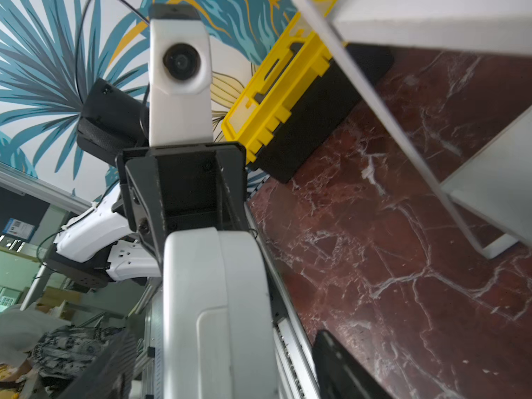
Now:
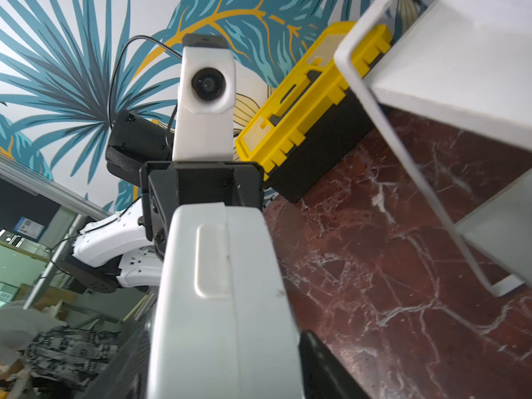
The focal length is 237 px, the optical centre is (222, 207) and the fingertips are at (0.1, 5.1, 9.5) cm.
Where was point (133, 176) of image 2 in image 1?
[110, 156]
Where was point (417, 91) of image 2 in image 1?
[378, 15]
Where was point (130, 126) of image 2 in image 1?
[106, 98]
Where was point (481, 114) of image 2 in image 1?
[445, 20]
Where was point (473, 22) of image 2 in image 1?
out of view
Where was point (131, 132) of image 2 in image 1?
[107, 105]
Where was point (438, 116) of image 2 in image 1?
[401, 39]
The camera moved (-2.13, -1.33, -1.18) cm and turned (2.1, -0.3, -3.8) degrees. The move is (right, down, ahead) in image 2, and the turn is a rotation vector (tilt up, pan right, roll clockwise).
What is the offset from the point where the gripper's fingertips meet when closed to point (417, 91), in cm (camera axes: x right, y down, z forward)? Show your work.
In image 1: (378, 15)
Lens distortion: small
With the camera's turn undone = (378, 15) rotated by (-2.1, 0.3, 3.8) degrees = (387, 39)
Disparity in y = 39 - 91 = -52 px
Pixels from centre = 39 - 207 = -168 px
Depth = (focal length × move down - pixels from centre × move ahead) / disparity = (237 × (-1.33) - (-168) × (-1.18)) / (-52) = (-315.21 - 198.24) / (-52) = -513.45 / (-52) = 9.9 cm
Right of the camera ≈ 8.2 cm
Down from the camera ≈ -4.5 cm
Offset = (right, down, depth) - fingertips = (8.2, -4.5, 9.9) - (0.1, 5.1, 9.5) = (8.1, -9.6, 0.4) cm
Between the fingers? no
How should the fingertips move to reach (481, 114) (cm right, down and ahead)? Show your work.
In image 1: (445, 20)
Lens distortion: small
With the camera's turn undone = (445, 20) rotated by (-2.1, 0.3, 3.8) degrees = (453, 48)
Disparity in y = 48 - 114 = -66 px
Pixels from centre = 48 - 207 = -159 px
Depth = (focal length × move down - pixels from centre × move ahead) / disparity = (237 × (-1.33) - (-159) × (-1.18)) / (-66) = (-315.21 - 187.62) / (-66) = -502.83 / (-66) = 7.6 cm
Right of the camera ≈ 8.4 cm
Down from the camera ≈ -2.8 cm
Offset = (right, down, depth) - fingertips = (8.4, -2.8, 7.6) - (0.1, 5.1, 9.5) = (8.3, -7.9, -1.9) cm
Between the fingers? no
